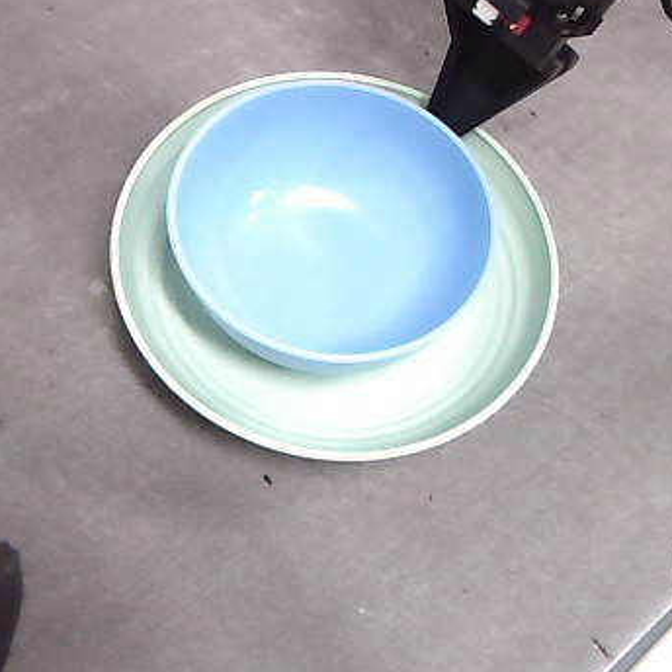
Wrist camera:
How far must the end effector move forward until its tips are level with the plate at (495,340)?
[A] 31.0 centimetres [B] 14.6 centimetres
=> A
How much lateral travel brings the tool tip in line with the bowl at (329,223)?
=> 1.3 centimetres left
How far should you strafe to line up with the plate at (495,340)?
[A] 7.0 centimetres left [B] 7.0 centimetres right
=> B
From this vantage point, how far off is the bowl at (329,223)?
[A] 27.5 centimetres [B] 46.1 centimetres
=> B
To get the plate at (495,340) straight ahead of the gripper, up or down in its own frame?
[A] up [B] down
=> B
